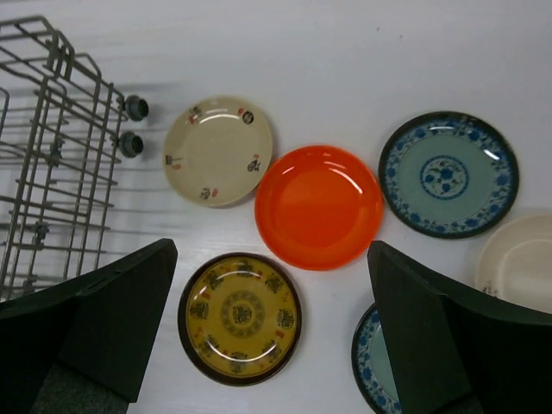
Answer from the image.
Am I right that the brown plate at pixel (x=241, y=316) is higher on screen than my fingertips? no
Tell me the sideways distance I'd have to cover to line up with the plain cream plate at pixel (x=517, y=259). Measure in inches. right 10.2 inches
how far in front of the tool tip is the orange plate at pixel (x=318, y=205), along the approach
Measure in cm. 18.6 centimetres
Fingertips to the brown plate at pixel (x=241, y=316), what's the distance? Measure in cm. 28.6 centimetres
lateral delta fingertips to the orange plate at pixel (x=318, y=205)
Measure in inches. right 1.9 inches
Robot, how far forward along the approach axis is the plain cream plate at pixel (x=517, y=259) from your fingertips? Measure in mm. 110 millimetres
